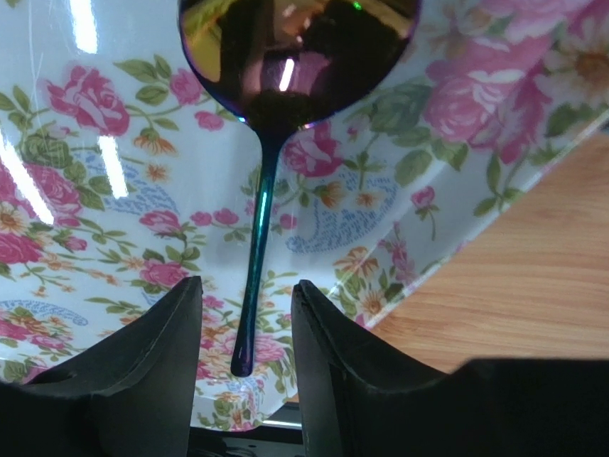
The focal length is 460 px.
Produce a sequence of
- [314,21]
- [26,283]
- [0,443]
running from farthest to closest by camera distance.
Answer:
[26,283], [314,21], [0,443]

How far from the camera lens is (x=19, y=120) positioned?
0.107 meters

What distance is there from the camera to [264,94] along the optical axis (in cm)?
9.4

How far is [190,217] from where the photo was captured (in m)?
0.136

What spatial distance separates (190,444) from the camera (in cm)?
29.8

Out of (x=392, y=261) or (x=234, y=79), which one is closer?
(x=234, y=79)

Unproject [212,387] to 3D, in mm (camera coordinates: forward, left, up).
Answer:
(253, 52, -90)

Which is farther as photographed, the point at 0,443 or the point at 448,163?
the point at 448,163

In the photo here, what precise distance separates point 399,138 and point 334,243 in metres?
0.044

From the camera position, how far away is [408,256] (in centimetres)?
13.9

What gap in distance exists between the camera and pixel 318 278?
163 millimetres

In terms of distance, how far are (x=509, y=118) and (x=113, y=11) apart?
8.7 cm

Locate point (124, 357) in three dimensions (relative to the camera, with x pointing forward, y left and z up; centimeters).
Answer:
(8.0, 3.3, -2.4)

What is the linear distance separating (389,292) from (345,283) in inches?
0.79

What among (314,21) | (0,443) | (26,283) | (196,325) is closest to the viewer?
(0,443)

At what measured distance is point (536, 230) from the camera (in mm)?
145

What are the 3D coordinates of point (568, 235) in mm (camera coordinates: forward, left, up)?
(147, -78, -2)

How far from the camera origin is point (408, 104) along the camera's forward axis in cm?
10.7

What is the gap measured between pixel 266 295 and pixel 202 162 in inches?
2.71

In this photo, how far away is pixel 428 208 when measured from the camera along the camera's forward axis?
130mm

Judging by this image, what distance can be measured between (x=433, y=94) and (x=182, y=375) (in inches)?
3.43

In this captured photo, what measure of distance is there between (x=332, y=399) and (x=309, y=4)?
6.7cm
